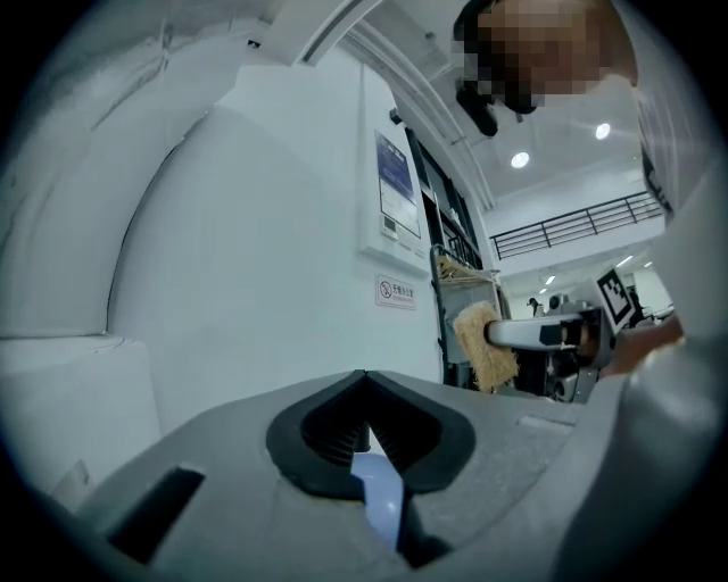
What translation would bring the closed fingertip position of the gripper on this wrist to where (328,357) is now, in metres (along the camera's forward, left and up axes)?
(0.313, 0.101, -0.128)

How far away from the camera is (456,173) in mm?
3426

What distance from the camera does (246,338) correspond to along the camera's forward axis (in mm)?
295

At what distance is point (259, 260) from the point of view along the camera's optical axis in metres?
0.34

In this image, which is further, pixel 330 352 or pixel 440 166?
pixel 440 166

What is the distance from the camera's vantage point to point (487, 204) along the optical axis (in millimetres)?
4579

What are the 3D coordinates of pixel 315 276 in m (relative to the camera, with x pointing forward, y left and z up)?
(0.444, 0.128, 0.030)

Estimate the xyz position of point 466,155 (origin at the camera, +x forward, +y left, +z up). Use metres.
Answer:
(3.125, -2.445, 3.173)

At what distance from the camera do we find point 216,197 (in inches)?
11.21

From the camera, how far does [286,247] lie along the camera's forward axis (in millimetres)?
396

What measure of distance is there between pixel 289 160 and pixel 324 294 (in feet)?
1.41

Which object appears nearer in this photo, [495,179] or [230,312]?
[230,312]

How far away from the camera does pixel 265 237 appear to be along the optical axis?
362 mm

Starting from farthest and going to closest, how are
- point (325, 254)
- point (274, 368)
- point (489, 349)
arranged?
point (325, 254)
point (274, 368)
point (489, 349)

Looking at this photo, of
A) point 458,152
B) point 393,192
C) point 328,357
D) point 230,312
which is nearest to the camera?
point 230,312

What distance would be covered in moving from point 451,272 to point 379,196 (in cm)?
65.3

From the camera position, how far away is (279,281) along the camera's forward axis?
14.60 inches

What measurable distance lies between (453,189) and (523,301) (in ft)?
12.94

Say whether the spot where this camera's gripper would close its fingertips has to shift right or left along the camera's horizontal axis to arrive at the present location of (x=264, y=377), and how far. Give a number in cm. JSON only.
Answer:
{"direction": "left", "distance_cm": 21.4}

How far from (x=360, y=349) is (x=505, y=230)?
5772mm

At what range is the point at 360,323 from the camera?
520mm

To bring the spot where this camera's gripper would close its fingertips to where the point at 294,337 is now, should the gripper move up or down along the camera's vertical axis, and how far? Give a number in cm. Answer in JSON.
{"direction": "down", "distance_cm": 6.0}

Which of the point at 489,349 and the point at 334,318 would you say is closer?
the point at 489,349

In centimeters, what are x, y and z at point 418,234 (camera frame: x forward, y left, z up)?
(82.3, -27.0, 26.8)

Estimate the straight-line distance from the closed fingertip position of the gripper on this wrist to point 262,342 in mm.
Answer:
307

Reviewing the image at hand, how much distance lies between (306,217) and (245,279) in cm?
24.2

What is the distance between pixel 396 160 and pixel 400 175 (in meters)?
0.12
